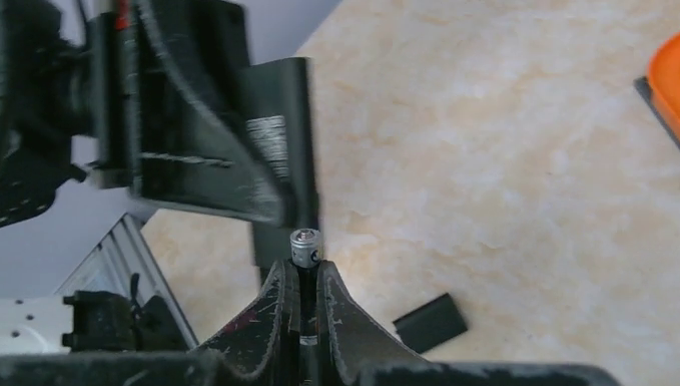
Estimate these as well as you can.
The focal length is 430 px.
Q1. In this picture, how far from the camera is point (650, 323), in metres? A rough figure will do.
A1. 0.33 metres

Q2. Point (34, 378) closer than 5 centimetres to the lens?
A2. yes

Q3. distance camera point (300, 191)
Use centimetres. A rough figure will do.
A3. 18 centimetres

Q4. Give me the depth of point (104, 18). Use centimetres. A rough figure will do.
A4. 19 centimetres

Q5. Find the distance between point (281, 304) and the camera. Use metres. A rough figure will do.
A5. 0.10 metres

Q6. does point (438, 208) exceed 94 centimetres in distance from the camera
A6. no

